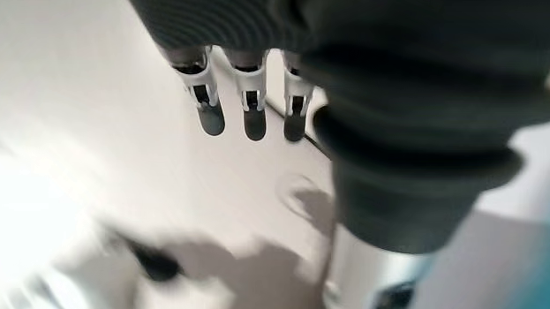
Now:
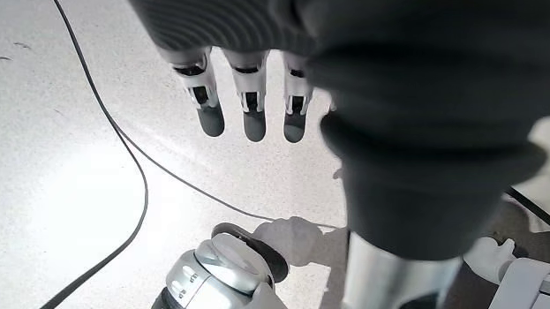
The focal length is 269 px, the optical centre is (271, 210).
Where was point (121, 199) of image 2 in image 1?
out of view
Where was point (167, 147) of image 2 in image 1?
[38, 120]
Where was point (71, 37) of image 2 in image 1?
out of view
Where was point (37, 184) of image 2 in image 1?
out of view
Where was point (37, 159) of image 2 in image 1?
out of view
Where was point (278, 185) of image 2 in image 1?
[171, 172]
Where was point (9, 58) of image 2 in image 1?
out of view
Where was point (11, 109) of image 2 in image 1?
out of view
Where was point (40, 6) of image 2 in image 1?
out of view
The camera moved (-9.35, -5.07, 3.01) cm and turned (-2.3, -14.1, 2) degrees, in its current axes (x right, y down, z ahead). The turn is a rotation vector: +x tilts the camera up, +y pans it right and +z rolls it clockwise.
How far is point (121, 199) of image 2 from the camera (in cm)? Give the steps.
Match in image 1: out of view, so can't triangulate
Estimated depth ~ 59.4 cm
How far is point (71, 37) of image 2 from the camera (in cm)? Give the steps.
Match in image 1: out of view, so can't triangulate
Estimated depth ~ 60.0 cm
